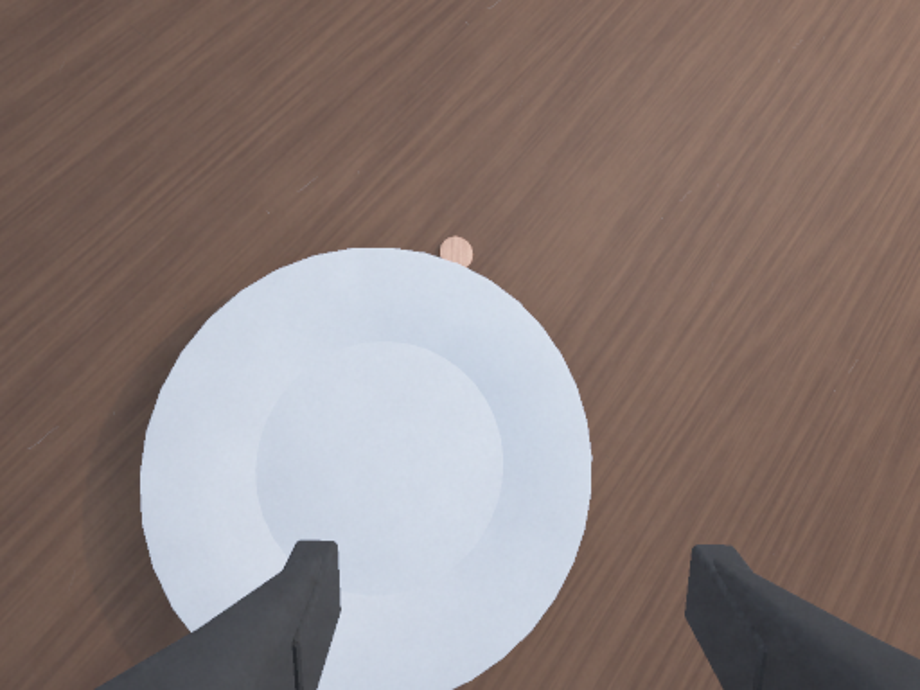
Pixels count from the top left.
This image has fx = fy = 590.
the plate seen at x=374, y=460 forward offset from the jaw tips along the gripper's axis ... 7 in
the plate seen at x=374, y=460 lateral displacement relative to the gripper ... 2 in left
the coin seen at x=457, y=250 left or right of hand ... Left
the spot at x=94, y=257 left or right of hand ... Left
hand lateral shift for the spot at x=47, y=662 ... 8 in left
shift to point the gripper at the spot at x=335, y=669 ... 3 in left / 6 in down
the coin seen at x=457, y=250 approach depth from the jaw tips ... 10 in
